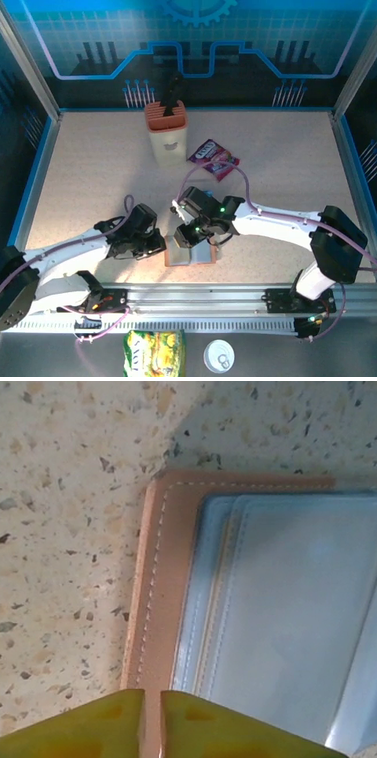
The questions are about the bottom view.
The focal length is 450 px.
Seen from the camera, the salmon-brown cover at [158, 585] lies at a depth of 0.11 m.
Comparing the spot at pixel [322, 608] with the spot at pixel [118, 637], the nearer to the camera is the spot at pixel [118, 637].
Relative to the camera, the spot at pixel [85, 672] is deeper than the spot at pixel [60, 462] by 0.02 m.
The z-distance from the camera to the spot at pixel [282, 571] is 0.12 m.
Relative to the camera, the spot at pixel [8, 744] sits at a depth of 0.07 m.
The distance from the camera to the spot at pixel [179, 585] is 0.11 m.
